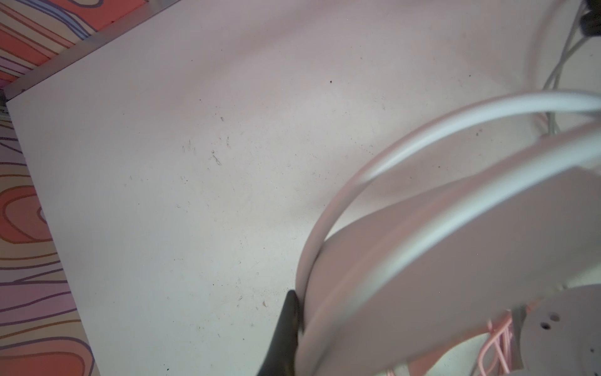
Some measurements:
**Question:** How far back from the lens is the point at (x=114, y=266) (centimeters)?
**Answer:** approx. 32.3 cm

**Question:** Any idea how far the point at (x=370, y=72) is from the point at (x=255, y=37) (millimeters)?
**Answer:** approx. 155 mm

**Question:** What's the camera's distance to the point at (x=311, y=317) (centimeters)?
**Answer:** approx. 6.8 cm

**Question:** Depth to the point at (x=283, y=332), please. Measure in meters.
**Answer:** approx. 0.070 m

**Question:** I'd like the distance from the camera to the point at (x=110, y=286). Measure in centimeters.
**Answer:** approx. 32.5 cm

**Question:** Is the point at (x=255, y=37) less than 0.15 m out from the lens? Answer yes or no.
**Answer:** no

